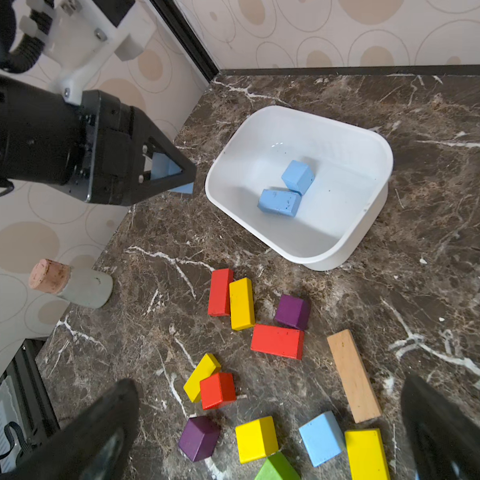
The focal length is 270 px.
How far in front of the tool tip does the blue cube seen at (x=322, y=434) sit along the approach axis, ignoring sideways offset, in centimeters? Leave out the unit. 8.1
How far in front of the tool tip does the tan plank seen at (x=362, y=399) sit along the approach axis, ignoring sideways offset, in centimeters? Leave out the unit. 10.1
Up or down, and how much, to bring the fingers in line with the blue cube seen at (x=322, y=434) in the wrist camera picture, in centimeters? Leave out the unit. Use signs: + is up. -16.8
In the end effector's frame, what is the left/right and up/down move toward the tan plank seen at (x=362, y=399), in centimeters? Leave out the unit. Use signs: + is right and up. [+8.7, -15.1]
Should the TCP slide left or right to align with the blue cube seen at (x=322, y=434)? right
